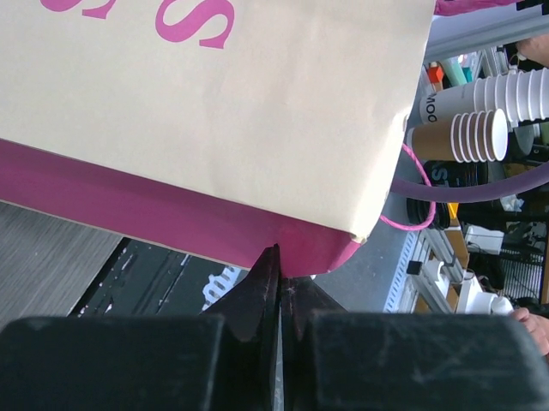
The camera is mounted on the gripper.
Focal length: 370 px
(1) What is the distance between the camera and the spot at pixel 357,72? Roughly is fine.
Solution: about 5 inches
(2) How far from the spot at pixel 270,181 is the spot at pixel 357,72? Roughly is fine.
Solution: about 2 inches
(3) how far is it the spot at pixel 269,257 to the spot at pixel 267,202
Roughly is fine.
Solution: about 1 inch
(4) How far does the spot at pixel 267,202 lie from the point of view of this shot? Roughly is fine.
Solution: about 4 inches
